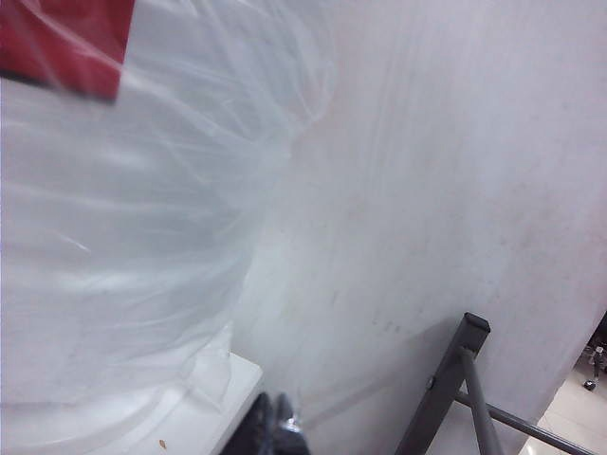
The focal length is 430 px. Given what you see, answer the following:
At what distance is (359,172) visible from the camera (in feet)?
1.247

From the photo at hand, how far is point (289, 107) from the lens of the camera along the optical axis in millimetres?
211

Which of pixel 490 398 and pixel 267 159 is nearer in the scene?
pixel 267 159

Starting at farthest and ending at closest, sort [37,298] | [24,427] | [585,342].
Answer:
[585,342] > [24,427] > [37,298]

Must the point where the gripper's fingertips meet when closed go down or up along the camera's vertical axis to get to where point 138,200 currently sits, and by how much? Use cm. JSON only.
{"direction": "up", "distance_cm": 4.8}

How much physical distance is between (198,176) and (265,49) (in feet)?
0.203

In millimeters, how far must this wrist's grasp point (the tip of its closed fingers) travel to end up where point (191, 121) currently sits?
123

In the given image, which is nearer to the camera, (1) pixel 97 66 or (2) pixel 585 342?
(1) pixel 97 66

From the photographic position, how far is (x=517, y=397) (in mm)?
378

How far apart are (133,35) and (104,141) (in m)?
0.041

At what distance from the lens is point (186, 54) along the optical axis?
0.165 meters

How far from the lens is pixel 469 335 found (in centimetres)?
36.1

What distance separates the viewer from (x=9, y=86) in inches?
5.87

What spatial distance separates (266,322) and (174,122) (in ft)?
0.965

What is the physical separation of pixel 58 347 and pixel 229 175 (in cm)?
11.2

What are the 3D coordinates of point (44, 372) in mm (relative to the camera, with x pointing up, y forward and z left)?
(-70, 208, 127)

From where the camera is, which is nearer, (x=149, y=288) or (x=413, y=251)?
(x=149, y=288)

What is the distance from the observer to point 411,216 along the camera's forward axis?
375 millimetres

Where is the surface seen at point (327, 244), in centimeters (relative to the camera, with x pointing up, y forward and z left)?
(-1.7, 40.1, -1.8)

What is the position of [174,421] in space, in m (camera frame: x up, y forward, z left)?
(-0.142, 0.316, 0.098)

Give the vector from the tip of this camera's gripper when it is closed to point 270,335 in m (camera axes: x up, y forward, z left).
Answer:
(-0.073, 0.340, 0.030)

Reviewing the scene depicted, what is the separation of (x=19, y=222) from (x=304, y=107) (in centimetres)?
13.5

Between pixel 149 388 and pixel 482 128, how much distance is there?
30.3 centimetres

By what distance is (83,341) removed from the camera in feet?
0.674

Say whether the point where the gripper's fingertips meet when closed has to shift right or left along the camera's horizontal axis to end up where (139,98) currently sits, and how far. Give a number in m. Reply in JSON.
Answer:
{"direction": "left", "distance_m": 0.056}

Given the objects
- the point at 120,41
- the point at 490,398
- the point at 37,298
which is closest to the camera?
the point at 120,41

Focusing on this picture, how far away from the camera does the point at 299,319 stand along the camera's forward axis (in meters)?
0.423
